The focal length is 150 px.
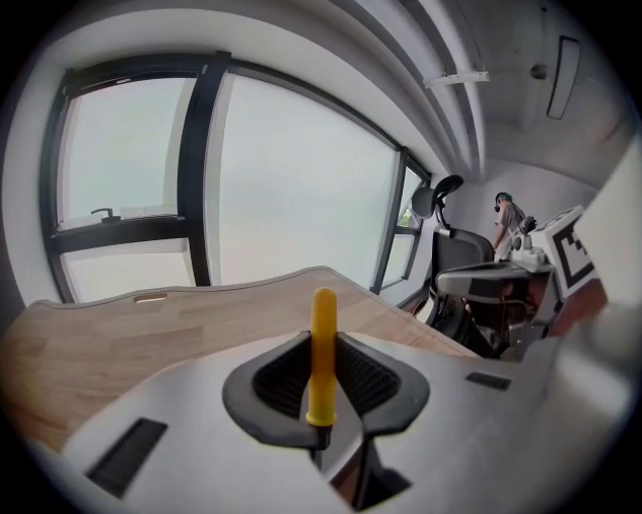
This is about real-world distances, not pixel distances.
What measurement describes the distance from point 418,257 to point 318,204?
1.926 metres

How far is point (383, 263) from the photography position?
5.592 ft

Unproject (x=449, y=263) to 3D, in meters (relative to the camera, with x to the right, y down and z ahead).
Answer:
(0.668, 0.032, 0.657)

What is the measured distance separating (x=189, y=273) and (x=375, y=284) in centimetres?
181.4

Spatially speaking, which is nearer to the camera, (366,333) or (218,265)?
(366,333)

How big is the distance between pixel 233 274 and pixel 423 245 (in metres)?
2.443

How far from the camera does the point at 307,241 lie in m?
1.100

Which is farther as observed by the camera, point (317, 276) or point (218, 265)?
point (218, 265)

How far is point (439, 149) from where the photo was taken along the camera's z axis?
127.3cm

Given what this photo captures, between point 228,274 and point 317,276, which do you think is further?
point 228,274

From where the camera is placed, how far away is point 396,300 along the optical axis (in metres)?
2.109

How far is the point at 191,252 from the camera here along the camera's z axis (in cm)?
59.9

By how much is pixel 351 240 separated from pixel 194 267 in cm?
118.0

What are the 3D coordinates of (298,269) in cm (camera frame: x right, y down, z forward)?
(-16.6, 9.1, 112.6)

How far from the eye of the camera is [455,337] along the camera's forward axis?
0.518 metres

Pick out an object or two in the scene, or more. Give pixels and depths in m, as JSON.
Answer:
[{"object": "handle", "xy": [324, 348], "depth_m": 0.100}]

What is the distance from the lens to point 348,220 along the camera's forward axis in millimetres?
1265

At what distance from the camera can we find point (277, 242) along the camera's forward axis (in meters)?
0.962
